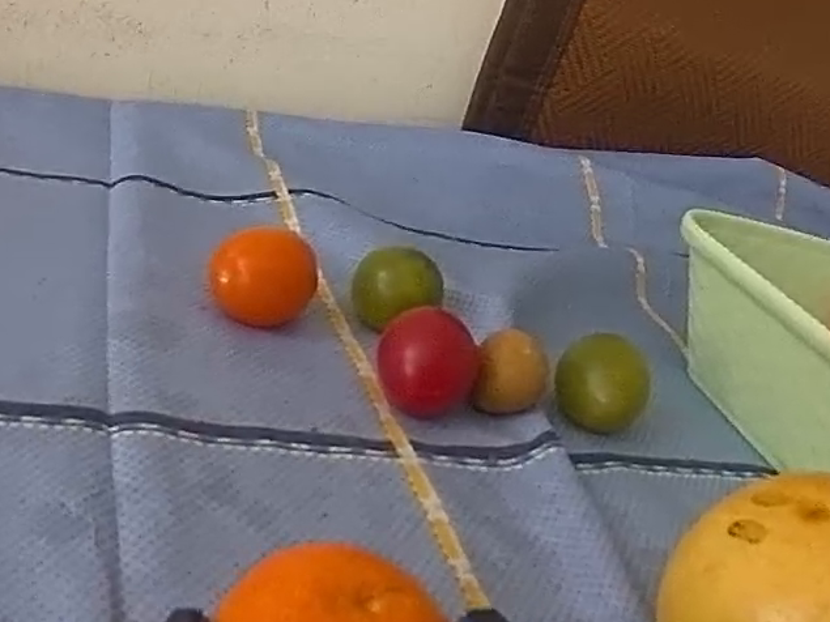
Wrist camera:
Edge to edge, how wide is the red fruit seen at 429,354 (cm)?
~2.7 centimetres.
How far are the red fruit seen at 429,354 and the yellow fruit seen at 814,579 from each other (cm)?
~12.0 centimetres.
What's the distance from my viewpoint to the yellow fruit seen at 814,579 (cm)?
~15.8 centimetres.
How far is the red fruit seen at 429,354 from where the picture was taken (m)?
~0.251 metres.
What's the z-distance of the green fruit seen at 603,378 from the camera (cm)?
~27.1 centimetres.
